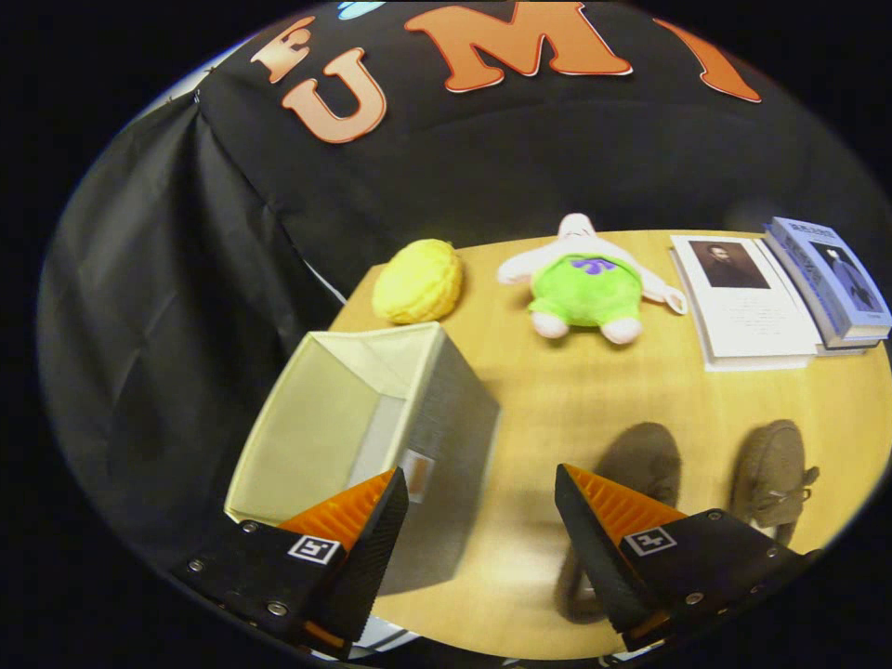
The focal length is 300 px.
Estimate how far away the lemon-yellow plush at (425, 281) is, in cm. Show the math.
Real span ~ 13.3 cm
Edges: (376, 281), (461, 281)
Apparent span = 461 - 376 = 85 px
Depth = focal length * real span / apparent span = 300 * 13.3 / 85 = 46.9 cm
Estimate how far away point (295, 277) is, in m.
0.807
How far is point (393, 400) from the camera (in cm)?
40.0
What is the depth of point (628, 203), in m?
0.495
